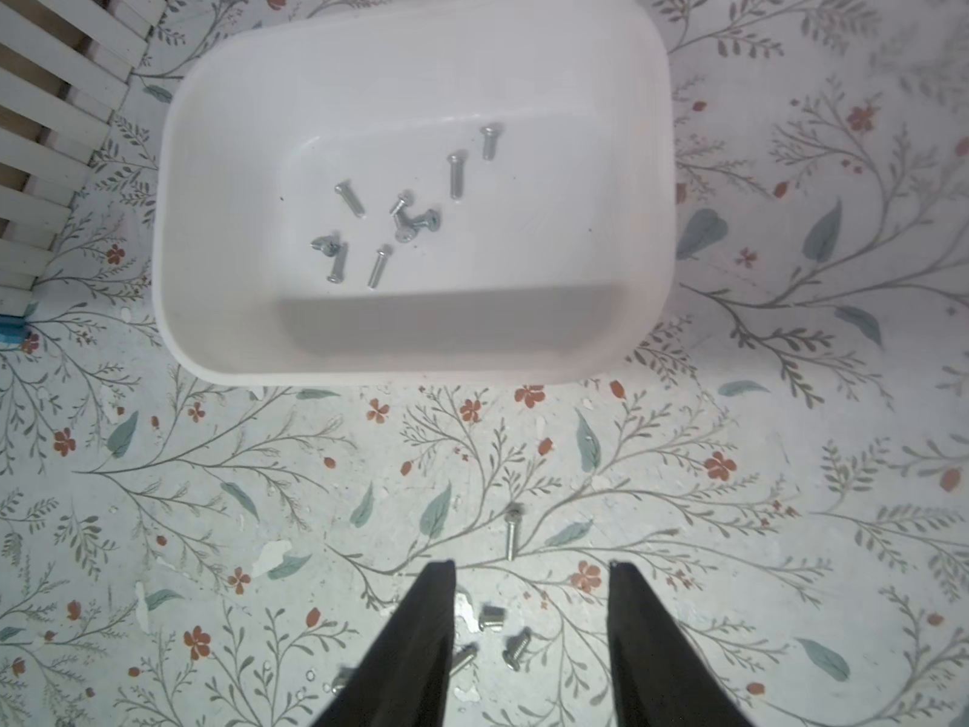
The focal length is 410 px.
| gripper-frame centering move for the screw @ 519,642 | left by 0.6 cm / down by 13.9 cm |
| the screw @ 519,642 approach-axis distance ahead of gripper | 6.9 cm |
